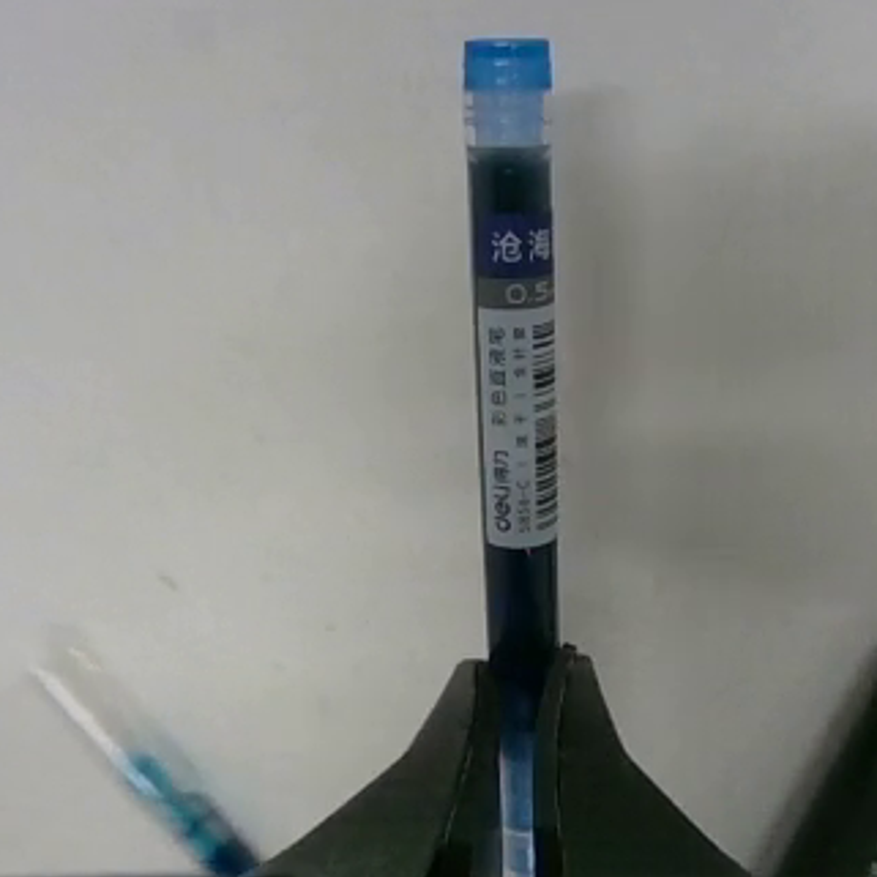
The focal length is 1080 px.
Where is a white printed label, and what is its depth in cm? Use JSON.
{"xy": [520, 443], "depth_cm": 12.1}
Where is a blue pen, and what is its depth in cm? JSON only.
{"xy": [143, 752], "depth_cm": 25.3}
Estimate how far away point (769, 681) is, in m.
0.177
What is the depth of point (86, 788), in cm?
26.9
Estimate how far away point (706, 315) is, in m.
0.157
